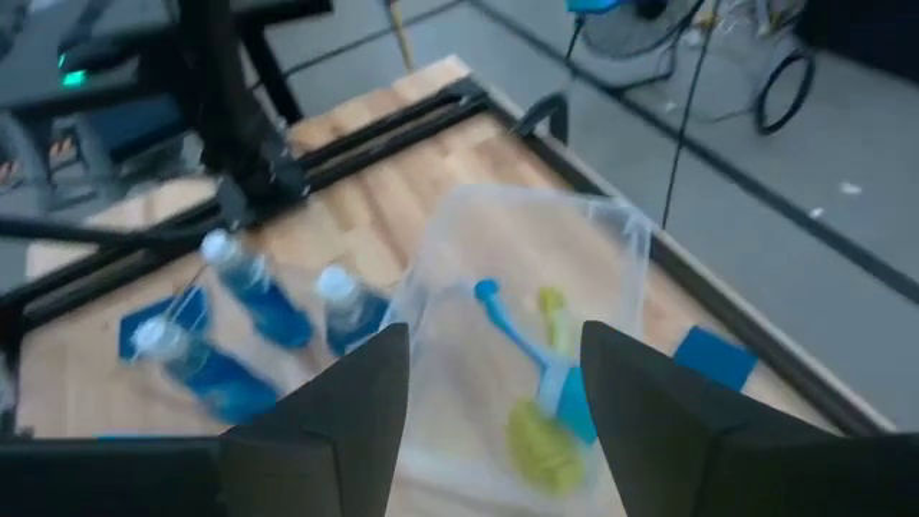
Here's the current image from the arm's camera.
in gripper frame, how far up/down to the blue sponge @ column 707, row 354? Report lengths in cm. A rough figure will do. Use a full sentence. The up/down move of the end effector in its own frame that lines it up with the blue sponge @ column 707, row 354 is 19 cm down.
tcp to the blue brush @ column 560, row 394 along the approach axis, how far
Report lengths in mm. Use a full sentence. Projected onto the approach axis, the distance from the fingertips to the blue brush @ column 560, row 394 comes to 157 mm.
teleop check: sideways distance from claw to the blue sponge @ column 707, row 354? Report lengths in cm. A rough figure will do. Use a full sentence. I need to move sideways to line up with the blue sponge @ column 707, row 354, and the move is 24 cm to the right.
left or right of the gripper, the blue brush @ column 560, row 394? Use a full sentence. To bring the tool in line with the blue brush @ column 560, row 394, nudge it right.
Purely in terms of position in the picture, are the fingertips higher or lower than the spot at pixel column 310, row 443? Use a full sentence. The fingertips are higher in the picture.
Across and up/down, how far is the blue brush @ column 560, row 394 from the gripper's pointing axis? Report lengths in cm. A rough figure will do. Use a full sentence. The sideways and vertical offset from the gripper's axis to the blue brush @ column 560, row 394 is 6 cm to the right and 13 cm down.
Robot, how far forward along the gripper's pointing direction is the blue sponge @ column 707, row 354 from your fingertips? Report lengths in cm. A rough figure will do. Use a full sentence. To be level with the blue sponge @ column 707, row 354, the gripper must still advance 30 cm.
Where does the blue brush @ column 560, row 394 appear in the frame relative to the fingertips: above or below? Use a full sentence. In the frame, the blue brush @ column 560, row 394 is below the fingertips.
